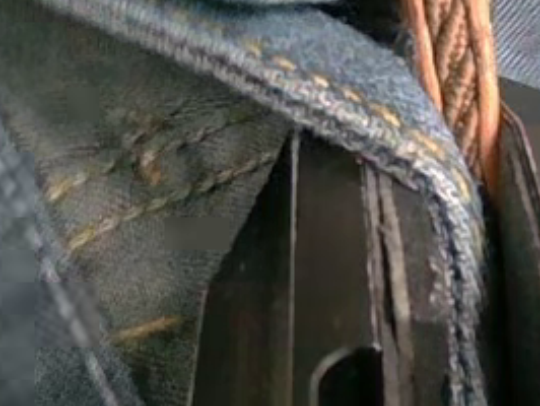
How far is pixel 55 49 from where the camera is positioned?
0.344 feet

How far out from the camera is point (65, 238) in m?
0.098

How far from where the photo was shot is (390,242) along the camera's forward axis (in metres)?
0.065

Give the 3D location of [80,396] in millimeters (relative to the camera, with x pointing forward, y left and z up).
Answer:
(91, 20, -21)

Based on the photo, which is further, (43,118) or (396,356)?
(43,118)

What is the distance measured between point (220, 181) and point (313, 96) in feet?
0.103

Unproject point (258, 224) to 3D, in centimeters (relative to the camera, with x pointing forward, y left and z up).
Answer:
(6.7, 0.1, -0.2)

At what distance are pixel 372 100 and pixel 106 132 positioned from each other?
44 millimetres

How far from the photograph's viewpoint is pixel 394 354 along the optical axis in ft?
0.207

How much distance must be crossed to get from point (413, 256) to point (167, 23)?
3.4cm

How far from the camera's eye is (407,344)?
6.5 cm

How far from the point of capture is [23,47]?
0.105 meters

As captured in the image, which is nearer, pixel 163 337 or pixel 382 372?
pixel 382 372

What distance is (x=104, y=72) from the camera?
10.4cm

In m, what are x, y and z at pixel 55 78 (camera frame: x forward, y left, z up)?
(0.104, 0.027, 0.016)

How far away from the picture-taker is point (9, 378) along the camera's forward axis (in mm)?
92

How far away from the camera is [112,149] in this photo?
102 mm

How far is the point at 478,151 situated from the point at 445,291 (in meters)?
0.014

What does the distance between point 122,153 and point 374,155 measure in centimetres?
4.3

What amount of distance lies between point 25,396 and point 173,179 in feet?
0.095
